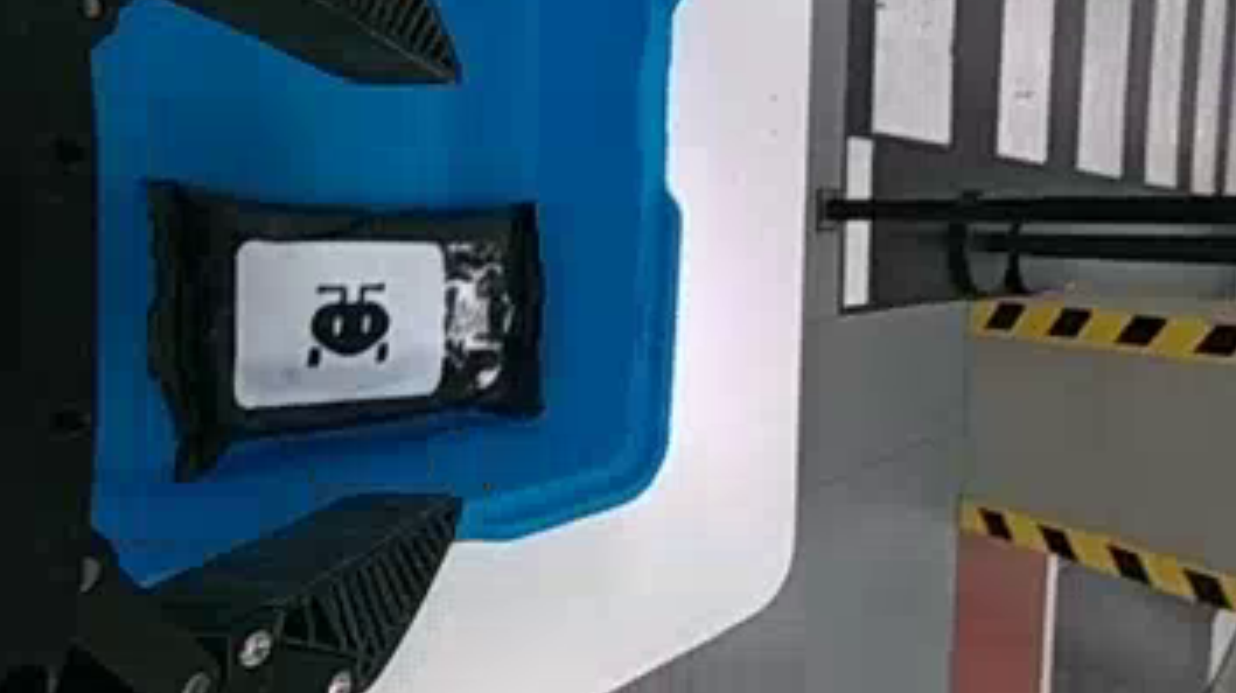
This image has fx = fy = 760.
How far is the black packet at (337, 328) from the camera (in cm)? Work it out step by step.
True size ≈ 12.8 cm
Endpoints: (151, 332), (540, 325)
Size in pixels = √((540 − 151)² + (332 − 325)²) = 389 px
Distance = focal length × true size ÷ size in pixels = 760 × 12.8 ÷ 389 = 25.0 cm
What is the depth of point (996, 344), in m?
2.26
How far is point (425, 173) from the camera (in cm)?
29.3
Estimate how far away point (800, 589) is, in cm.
176.0
